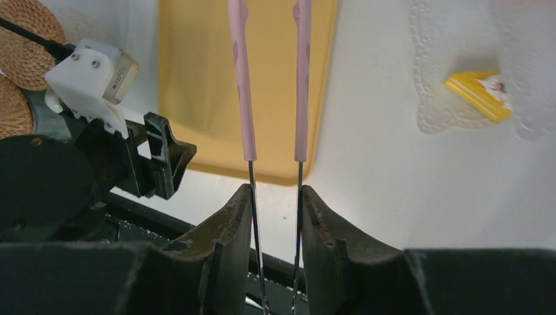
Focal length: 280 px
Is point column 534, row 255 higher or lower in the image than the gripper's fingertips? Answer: Lower.
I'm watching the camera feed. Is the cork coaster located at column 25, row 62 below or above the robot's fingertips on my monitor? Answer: Above.
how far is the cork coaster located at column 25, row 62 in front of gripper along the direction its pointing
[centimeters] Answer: About 20.0 cm.
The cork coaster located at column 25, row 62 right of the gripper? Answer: No.
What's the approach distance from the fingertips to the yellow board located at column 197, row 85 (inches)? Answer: About 9.3 in.
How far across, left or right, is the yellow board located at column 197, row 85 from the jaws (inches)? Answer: Left 4.3 in.
